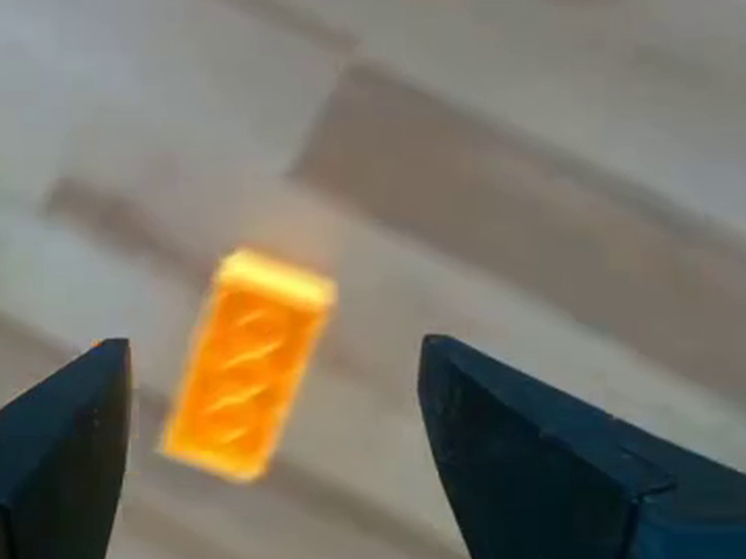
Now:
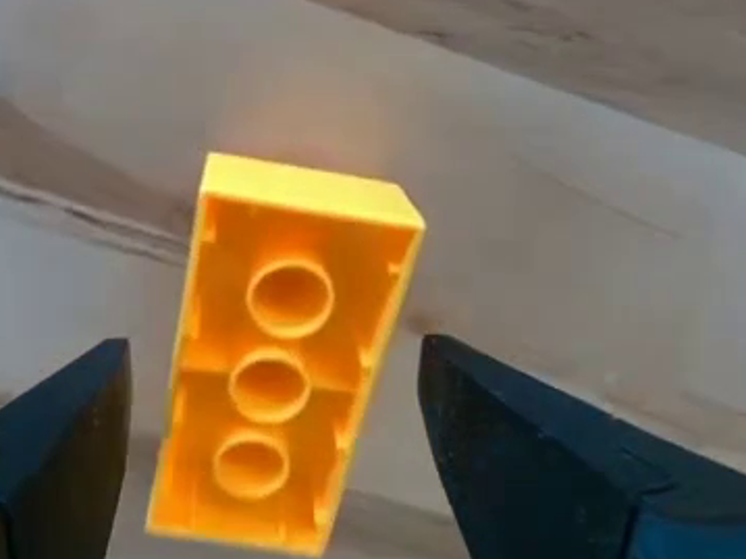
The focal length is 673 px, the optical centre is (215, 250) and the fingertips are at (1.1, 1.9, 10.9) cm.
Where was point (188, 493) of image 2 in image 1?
[184, 436]
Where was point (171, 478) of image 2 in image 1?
[177, 426]
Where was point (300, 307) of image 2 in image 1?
[265, 334]
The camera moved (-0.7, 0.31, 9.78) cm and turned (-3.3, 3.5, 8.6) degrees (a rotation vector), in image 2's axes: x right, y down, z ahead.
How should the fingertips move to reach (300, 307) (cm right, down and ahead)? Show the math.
Match in image 1: (265, 334)
Lens distortion: small
Corrected for the turn = (265, 334) rotated by (3.3, -3.5, -8.6) degrees = (233, 290)
Shift in x = 233 - 300 = -67 px
Pixels from centre = 233 - 215 = 18 px
Depth = (focal length * move right - pixels from centre * move ahead) / shift = (673 * (-0.7) - 18 * 9.78) / (-67) = (-471.1 - 176.04) / (-67) = -647.14 / (-67) = 9.7 cm
Right of the camera = (x - centre x) * depth / focal length = (300 - 215) * 9.7 / 673 = 1.2 cm
Down from the camera = (y - centre y) * depth / focal length = (307 - 250) * 9.7 / 673 = 0.8 cm
From the fingertips = (right, down, depth) - fingertips = (1.2, 0.8, 9.7) - (1.1, 1.9, 10.9) = (0.1, -1.1, -1.2) cm
Is that point where the fingertips would close? maybe
